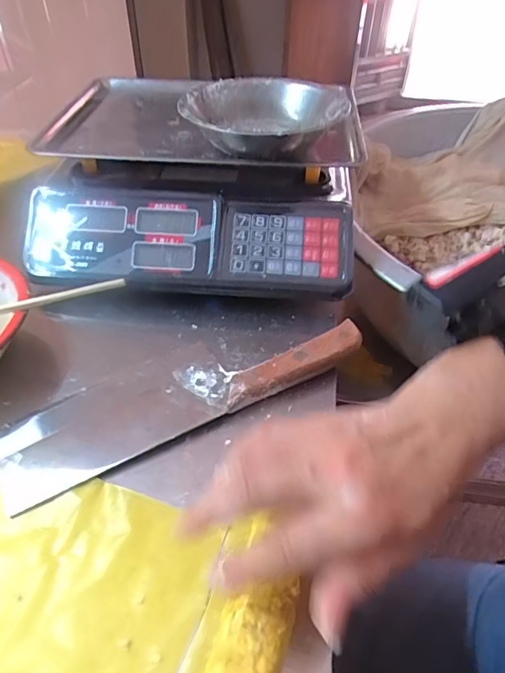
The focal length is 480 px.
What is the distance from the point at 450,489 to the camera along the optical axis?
237 mm

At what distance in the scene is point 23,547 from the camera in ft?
0.991

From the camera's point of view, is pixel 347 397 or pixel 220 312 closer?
pixel 220 312

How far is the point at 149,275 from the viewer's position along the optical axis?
457 millimetres

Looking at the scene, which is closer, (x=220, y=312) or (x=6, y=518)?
(x=6, y=518)

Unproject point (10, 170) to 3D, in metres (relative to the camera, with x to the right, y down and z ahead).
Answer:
(-0.303, -0.208, 0.595)

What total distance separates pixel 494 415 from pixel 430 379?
0.037 m

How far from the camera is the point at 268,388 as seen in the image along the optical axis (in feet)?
1.247

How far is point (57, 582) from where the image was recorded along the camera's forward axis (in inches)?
11.36

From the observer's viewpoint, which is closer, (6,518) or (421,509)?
(421,509)

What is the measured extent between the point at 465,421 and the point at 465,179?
53.1 centimetres

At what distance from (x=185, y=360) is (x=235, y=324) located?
71 mm

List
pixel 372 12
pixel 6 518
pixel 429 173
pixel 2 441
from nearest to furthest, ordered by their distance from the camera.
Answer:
pixel 6 518, pixel 2 441, pixel 429 173, pixel 372 12

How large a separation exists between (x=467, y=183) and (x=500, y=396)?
50.4cm

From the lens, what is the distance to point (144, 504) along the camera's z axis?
0.323m

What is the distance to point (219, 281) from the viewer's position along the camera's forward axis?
1.481ft

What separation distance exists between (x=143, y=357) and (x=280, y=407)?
12.9cm

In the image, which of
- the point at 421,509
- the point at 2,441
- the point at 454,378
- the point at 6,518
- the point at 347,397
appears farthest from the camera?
the point at 347,397

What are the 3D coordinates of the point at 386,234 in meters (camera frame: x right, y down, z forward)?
(0.172, -0.132, 0.610)

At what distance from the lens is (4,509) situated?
1.053 feet

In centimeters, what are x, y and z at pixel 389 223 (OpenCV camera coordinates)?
(17.6, -14.6, 61.2)

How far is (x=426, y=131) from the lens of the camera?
2.771ft

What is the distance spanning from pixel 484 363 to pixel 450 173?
1.653 feet
